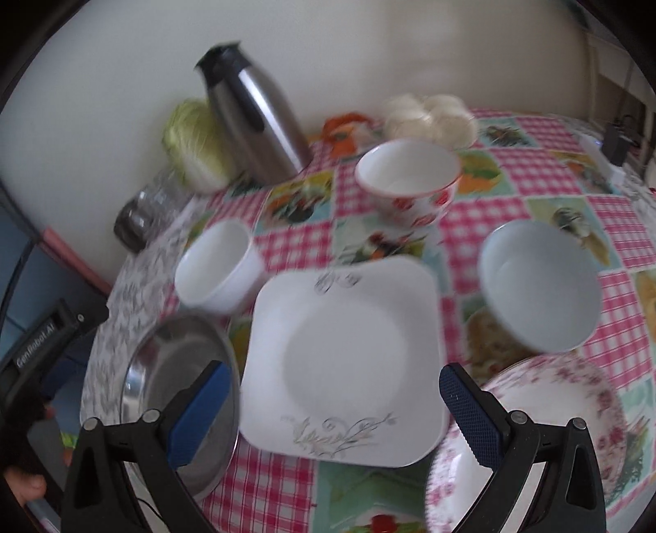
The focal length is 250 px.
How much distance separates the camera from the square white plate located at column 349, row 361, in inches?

8.1 in

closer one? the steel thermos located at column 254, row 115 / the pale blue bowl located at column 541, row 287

The pale blue bowl

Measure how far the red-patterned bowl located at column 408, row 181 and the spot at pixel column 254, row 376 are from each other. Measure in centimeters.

27.8 cm

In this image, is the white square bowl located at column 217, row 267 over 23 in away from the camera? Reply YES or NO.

NO

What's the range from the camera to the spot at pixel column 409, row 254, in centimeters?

24.9 cm

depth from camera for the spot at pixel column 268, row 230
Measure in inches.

13.5 in

